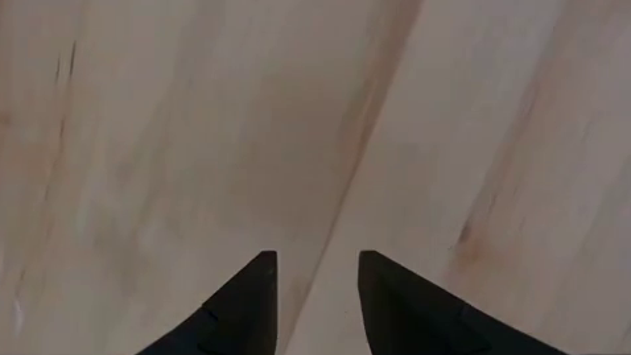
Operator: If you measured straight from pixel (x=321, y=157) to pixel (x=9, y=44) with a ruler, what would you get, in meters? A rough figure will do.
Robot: Approx. 0.12 m
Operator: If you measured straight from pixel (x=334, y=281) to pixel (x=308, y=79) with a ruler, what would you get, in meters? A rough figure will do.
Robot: Approx. 0.08 m
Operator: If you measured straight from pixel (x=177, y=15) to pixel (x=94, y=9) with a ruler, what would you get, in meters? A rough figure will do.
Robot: Approx. 0.03 m
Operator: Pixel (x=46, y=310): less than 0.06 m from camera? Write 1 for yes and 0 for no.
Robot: 0
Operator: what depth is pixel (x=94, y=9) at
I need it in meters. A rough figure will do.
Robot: Approx. 0.14 m
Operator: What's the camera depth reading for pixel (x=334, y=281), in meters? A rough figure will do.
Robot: Approx. 0.16 m
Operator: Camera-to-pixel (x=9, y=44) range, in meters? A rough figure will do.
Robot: Approx. 0.14 m
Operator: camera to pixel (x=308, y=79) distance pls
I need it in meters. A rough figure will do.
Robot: Approx. 0.15 m
